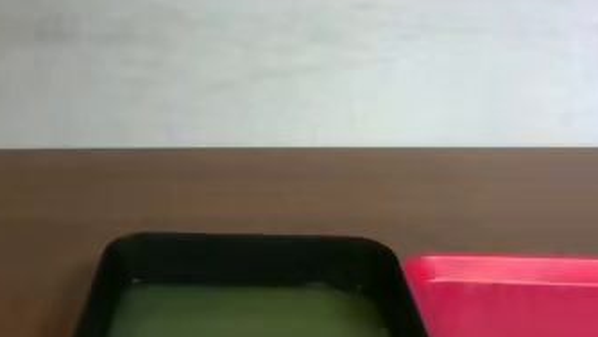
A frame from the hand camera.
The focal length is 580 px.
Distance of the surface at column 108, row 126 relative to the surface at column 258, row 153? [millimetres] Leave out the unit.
162
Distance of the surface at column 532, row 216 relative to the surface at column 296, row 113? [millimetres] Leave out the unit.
243
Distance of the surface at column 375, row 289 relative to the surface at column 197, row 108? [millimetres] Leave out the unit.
300
